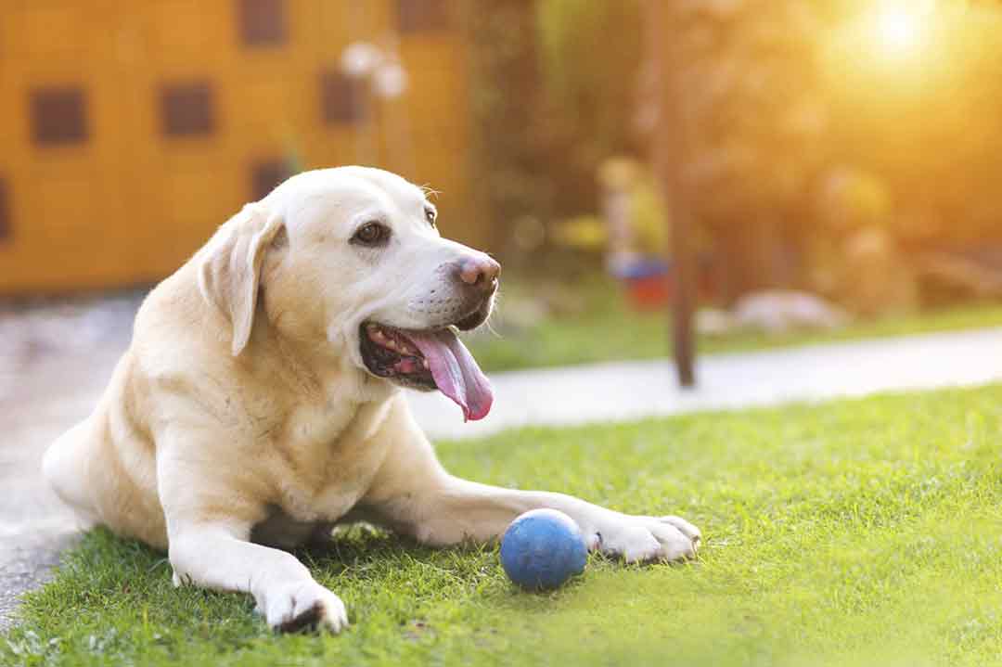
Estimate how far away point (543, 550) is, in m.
2.553
